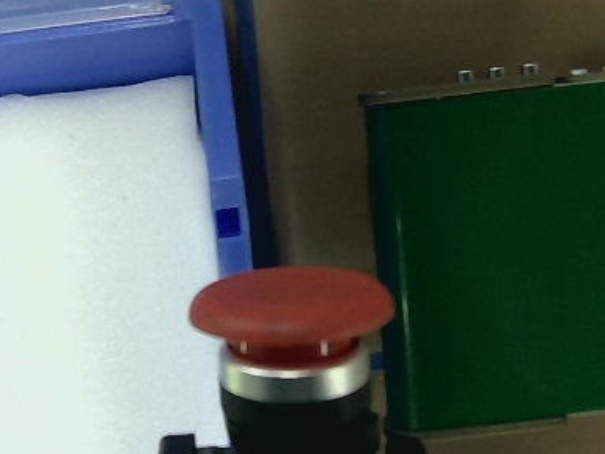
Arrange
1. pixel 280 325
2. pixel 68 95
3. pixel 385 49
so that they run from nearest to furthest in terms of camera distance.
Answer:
1. pixel 280 325
2. pixel 68 95
3. pixel 385 49

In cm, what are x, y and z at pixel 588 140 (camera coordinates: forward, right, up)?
(32.8, 12.4, 3.8)

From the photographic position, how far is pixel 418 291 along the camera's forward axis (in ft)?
1.084

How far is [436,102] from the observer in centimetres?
31.6

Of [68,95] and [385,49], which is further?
[385,49]

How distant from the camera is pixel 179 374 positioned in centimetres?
37.0

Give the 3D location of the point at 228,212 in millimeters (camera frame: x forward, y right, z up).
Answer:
(251, -26, 5)

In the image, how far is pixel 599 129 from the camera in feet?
1.074

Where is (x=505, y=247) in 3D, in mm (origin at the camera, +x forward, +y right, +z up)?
(332, 89, -9)

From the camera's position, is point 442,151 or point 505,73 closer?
point 442,151

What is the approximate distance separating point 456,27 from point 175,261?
188 mm

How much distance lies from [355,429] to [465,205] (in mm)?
197

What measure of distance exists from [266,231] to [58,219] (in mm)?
107

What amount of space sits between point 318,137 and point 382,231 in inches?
3.07

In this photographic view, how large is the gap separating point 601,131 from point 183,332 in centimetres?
21.6

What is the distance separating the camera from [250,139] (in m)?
0.379

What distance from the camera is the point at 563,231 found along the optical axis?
0.334m

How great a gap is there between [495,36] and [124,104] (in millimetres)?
193

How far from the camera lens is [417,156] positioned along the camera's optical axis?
320 millimetres

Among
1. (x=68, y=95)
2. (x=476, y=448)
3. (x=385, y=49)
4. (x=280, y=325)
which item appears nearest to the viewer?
(x=280, y=325)

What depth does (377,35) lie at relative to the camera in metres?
0.378

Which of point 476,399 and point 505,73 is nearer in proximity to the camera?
point 476,399

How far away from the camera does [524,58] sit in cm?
38.8
